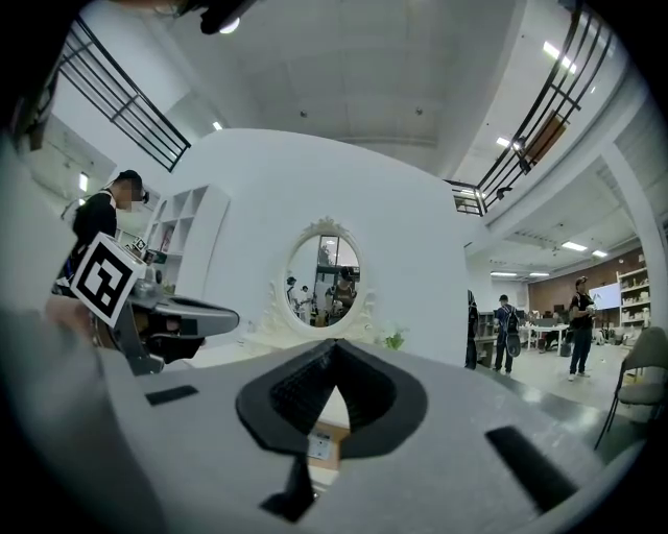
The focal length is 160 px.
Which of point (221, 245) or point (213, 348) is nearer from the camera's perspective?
point (213, 348)

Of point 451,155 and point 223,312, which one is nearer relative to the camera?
point 223,312

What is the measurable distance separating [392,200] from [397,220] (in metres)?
0.16

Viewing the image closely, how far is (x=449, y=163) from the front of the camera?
3562mm

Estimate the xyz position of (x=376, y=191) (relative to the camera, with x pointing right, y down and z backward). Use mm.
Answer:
(277, -489, -1007)

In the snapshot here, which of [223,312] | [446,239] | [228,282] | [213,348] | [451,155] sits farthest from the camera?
[451,155]

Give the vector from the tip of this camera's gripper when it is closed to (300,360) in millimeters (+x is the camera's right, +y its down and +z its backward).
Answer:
(-13, 1, 30)

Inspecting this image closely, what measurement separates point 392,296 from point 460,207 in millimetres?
3197

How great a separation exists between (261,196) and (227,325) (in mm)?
1268

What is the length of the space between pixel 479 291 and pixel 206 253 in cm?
482.0

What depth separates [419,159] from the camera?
14.228ft

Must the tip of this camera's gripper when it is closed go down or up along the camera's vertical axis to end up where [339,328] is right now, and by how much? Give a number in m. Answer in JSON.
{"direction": "down", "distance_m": 0.295}

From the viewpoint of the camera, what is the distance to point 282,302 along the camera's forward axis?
34.27 inches

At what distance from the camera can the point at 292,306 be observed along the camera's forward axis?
0.89 metres

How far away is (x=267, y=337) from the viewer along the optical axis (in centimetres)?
78.5

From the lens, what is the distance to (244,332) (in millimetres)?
797

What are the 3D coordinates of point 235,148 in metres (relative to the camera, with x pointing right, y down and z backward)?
(-1.249, -1.412, -1.486)

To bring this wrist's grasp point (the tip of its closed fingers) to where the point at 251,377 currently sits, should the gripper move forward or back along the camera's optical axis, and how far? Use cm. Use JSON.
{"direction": "back", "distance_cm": 5.0}

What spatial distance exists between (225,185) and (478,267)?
4.91 m

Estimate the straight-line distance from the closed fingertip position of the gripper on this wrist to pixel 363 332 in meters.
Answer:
0.74

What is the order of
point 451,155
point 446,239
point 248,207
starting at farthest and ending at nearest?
point 451,155 → point 248,207 → point 446,239

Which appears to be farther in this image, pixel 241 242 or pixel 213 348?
pixel 241 242

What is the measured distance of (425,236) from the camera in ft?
2.89

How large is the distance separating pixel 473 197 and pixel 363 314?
381.1 cm

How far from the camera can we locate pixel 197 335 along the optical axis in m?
0.12

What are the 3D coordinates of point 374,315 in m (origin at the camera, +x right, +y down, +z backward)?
(0.200, 0.281, -0.787)

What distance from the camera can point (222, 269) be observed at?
1027 mm
